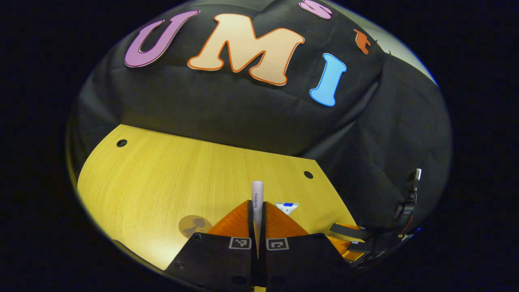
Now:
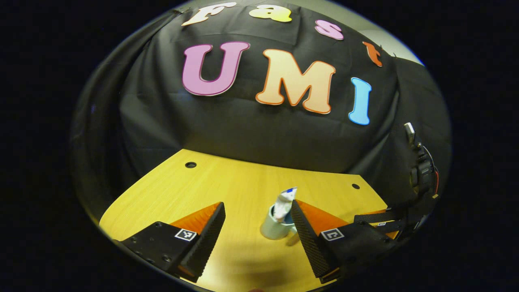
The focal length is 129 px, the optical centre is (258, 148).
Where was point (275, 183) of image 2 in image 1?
[208, 163]
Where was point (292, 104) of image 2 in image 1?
[235, 69]
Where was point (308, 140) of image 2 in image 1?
[252, 114]
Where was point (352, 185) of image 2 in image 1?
[305, 172]
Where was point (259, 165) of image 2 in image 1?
[194, 142]
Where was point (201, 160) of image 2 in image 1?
[133, 136]
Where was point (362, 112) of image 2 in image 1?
[328, 91]
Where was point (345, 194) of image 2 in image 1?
[293, 183]
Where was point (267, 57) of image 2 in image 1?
[217, 21]
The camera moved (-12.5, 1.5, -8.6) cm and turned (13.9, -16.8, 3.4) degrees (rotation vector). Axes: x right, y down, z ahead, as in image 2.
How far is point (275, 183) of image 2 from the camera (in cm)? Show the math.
In image 1: (208, 163)
Lens distortion: too large to triangulate
Depth ~ 54.1 cm
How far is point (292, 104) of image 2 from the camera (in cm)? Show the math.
In image 1: (235, 69)
Lens distortion: too large to triangulate
Depth ~ 53.4 cm
